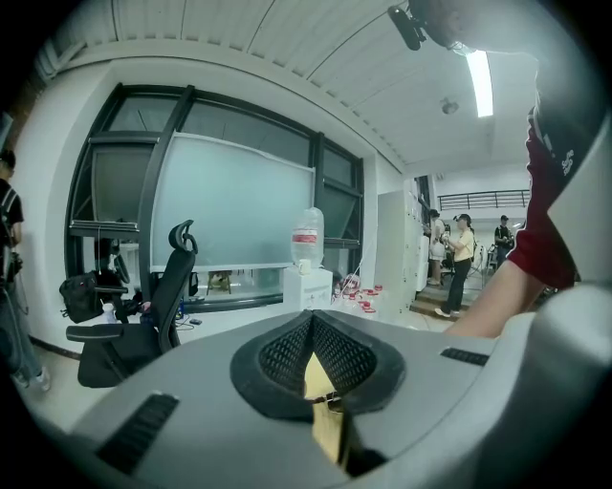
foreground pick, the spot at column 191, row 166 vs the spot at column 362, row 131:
The spot at column 191, row 166
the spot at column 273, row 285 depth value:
164 cm
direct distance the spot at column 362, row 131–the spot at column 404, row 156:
123 cm
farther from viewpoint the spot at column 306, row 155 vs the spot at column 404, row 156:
The spot at column 404, row 156
